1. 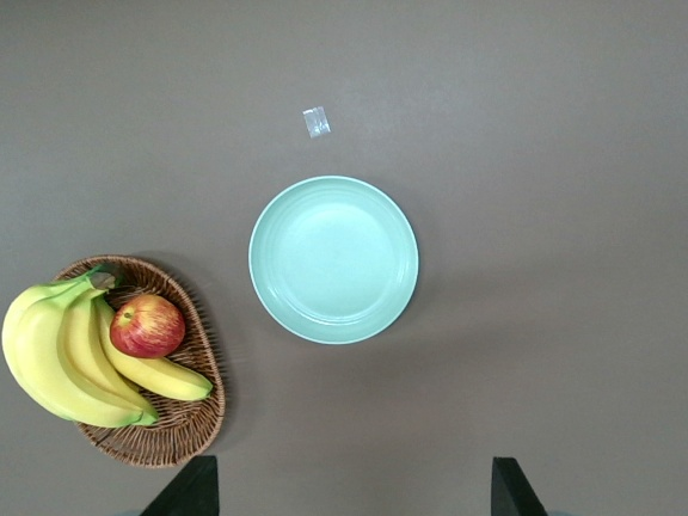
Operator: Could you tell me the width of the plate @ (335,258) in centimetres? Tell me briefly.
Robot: The plate @ (335,258) is roughly 19.8 cm across.
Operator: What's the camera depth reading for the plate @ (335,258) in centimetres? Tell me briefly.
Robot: The plate @ (335,258) has a depth from the camera of 55.7 cm.
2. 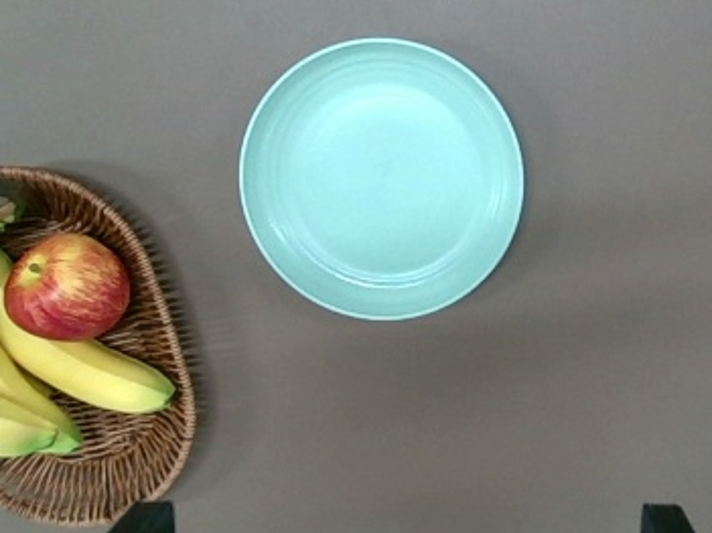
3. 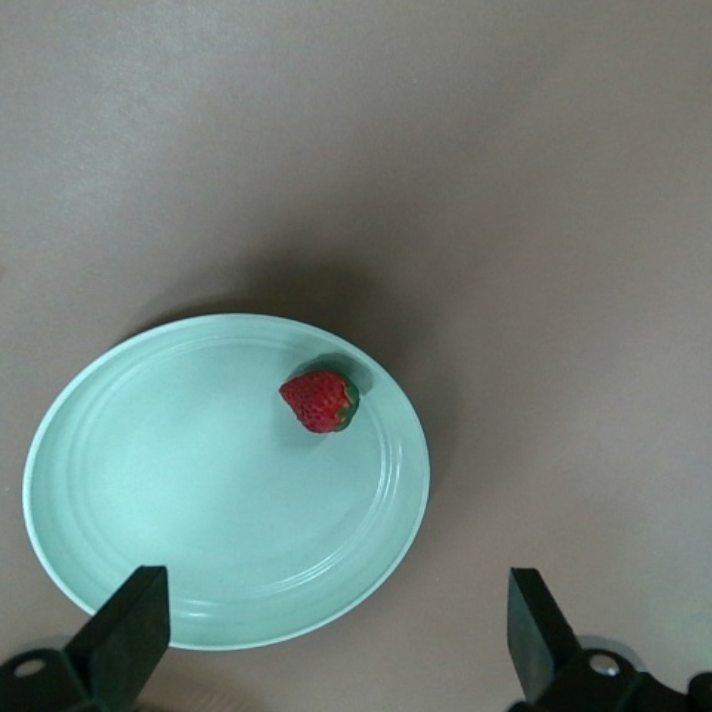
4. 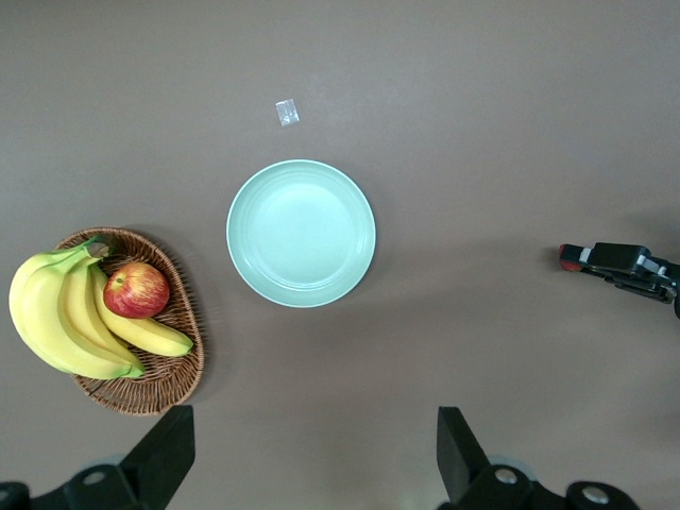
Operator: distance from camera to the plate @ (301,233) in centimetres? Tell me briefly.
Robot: From the lens, the plate @ (301,233) is about 56.4 cm away.
